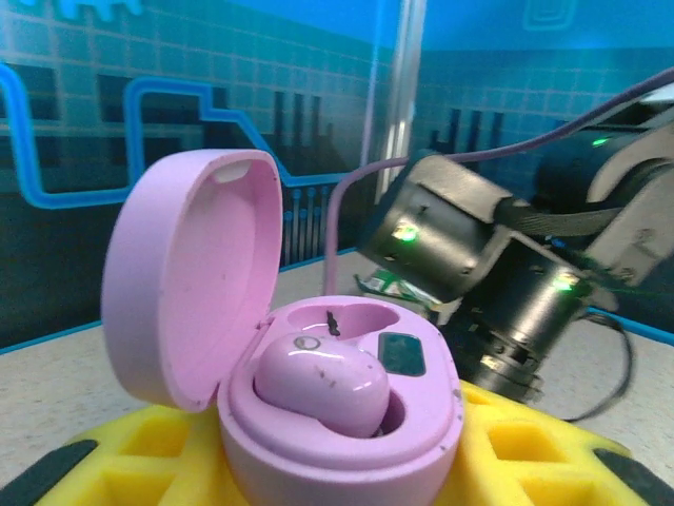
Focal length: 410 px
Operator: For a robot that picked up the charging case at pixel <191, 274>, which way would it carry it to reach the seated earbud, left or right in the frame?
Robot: right
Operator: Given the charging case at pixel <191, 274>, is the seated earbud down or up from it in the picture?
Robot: down
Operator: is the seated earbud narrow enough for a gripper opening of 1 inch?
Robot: yes
